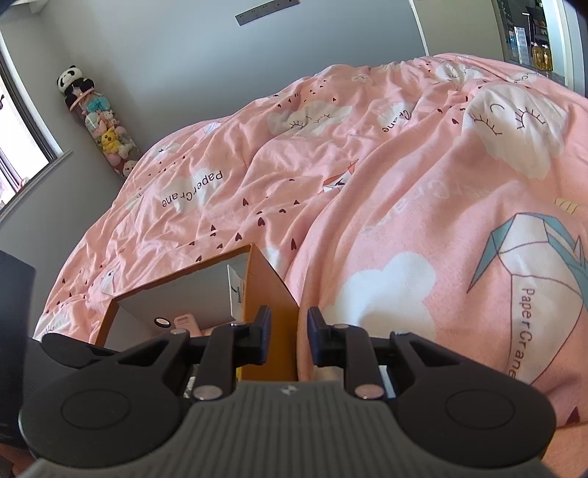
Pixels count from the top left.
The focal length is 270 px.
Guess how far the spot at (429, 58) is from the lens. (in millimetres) 760
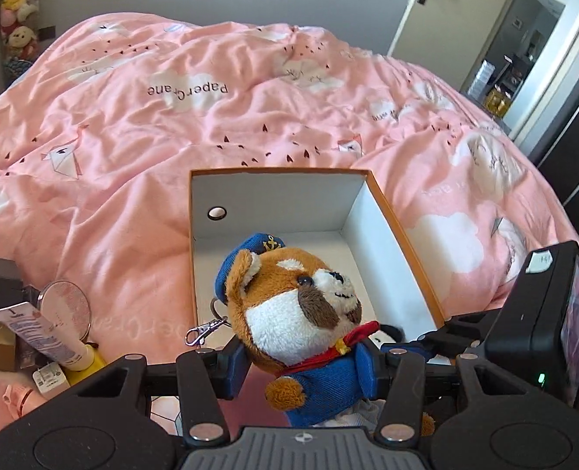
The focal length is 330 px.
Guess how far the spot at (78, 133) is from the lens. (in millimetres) 462
